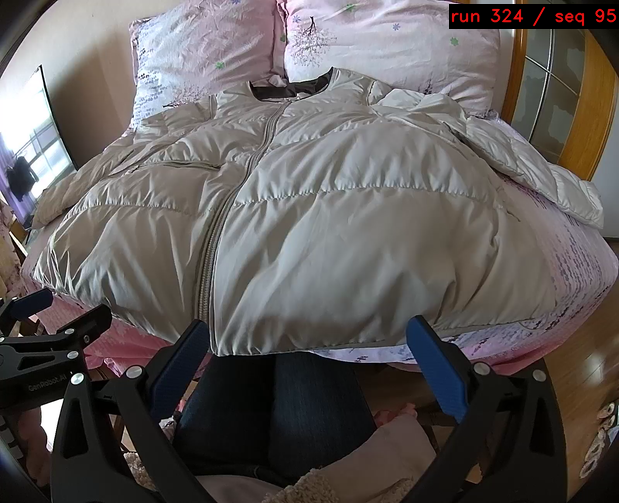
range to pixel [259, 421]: 0.275 m
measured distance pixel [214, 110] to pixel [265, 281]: 0.457 m
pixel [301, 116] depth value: 0.276 m
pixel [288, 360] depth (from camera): 0.350 m
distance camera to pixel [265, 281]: 0.120 m
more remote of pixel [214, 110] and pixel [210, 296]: Pixel [214, 110]
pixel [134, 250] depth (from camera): 0.132 m
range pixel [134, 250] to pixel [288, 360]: 0.293 m
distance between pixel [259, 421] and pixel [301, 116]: 0.428 m
